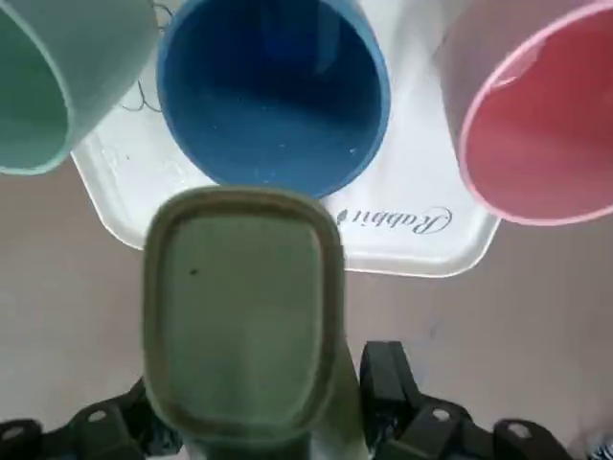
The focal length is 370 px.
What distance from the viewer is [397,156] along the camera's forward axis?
0.25m

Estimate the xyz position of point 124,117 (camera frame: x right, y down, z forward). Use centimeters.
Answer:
(-12.4, -7.9, 24.8)

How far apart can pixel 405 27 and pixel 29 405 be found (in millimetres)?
799

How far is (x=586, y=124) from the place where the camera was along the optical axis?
16.0 centimetres

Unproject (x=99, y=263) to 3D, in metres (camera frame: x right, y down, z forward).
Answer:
(-0.203, 0.028, 0.356)

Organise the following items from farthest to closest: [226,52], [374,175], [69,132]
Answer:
[374,175]
[226,52]
[69,132]

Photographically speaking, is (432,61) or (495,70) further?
(432,61)

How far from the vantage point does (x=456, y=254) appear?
0.978ft

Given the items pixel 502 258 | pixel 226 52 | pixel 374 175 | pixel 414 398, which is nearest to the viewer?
pixel 414 398

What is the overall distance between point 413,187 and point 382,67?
0.528ft

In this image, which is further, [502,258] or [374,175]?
[502,258]

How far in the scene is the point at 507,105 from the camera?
0.652 feet

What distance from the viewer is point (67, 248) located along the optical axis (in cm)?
34.6

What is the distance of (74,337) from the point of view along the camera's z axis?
460 mm

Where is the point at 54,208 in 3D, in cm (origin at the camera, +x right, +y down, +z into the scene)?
(-21.7, -2.2, 31.2)

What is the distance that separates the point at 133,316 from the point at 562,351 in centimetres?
45.8

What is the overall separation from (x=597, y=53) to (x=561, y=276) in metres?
0.20

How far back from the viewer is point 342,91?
187 mm

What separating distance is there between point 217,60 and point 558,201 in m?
0.15

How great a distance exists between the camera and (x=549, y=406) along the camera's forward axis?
0.45m

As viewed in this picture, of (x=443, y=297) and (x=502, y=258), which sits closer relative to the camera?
(x=502, y=258)

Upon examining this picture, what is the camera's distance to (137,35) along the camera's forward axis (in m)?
0.18

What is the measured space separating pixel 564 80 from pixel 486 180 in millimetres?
79
